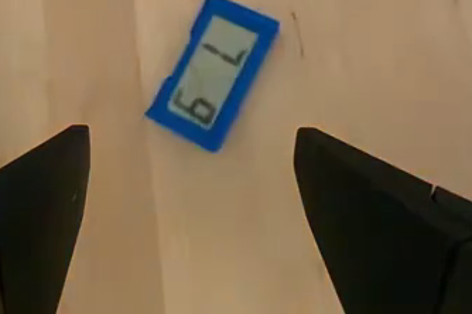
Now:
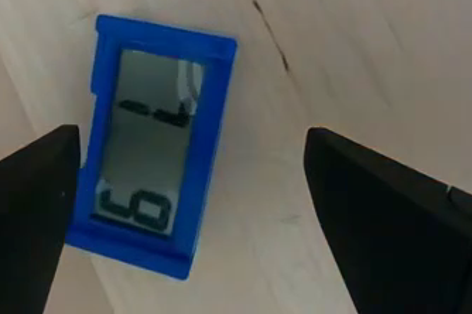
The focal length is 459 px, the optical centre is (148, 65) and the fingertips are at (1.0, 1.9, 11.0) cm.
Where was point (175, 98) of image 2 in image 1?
[236, 49]
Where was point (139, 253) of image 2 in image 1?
[189, 133]
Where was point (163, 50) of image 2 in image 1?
[236, 20]
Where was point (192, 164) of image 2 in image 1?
[235, 89]
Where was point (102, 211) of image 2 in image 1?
[173, 106]
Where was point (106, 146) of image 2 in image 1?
[187, 66]
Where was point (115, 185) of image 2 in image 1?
[185, 92]
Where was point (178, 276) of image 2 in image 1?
[211, 149]
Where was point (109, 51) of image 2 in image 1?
[206, 14]
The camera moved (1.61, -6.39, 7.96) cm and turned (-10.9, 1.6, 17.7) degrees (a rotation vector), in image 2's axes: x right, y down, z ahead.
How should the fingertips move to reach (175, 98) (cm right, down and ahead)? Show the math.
Match in image 1: (236, 49)
Lens distortion: small
With the camera's turn undone = (236, 49) rotated by (10.9, -1.6, -17.7) degrees = (203, -63)
Disparity in y = -63 - 98 = -161 px
Pixels from centre = -63 - 65 = -128 px
Depth = (focal length · move down - pixels from centre · move ahead) / disparity = (459 · (-6.39) - (-128) · 7.96) / (-161) = (-2933.01 - (-1018.88)) / (-161) = -1914.13 / (-161) = 11.9 cm
Right of the camera = (x - centre x) · depth / focal length = (175 - 148) · 11.9 / 459 = 0.7 cm
Down from the camera = (y - centre y) · depth / focal length = (98 - 65) · 11.9 / 459 = 0.9 cm
Offset = (right, down, depth) - fingertips = (0.7, 0.9, 11.9) - (1.0, 1.9, 11.0) = (-0.3, -1.0, 0.9) cm
Between the fingers? maybe
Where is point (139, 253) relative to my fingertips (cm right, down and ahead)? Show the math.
Match in image 1: (189, 133)
Lens distortion: small
With the camera's turn undone = (189, 133) rotated by (10.9, -1.6, -17.7) degrees = (181, 33)
Disparity in y = 33 - 253 = -220 px
Pixels from centre = 33 - 65 = -32 px
Depth = (focal length · move down - pixels from centre · move ahead) / disparity = (459 · (-6.39) - (-32) · 7.96) / (-220) = (-2933.01 - (-254.72)) / (-220) = -2678.29 / (-220) = 12.2 cm
Right of the camera = (x - centre x) · depth / focal length = (139 - 148) · 12.2 / 459 = -0.2 cm
Down from the camera = (y - centre y) · depth / focal length = (253 - 65) · 12.2 / 459 = 5.0 cm
Offset = (right, down, depth) - fingertips = (-0.2, 5.0, 12.2) - (1.0, 1.9, 11.0) = (-1.2, 3.1, 1.2) cm
Between the fingers? no
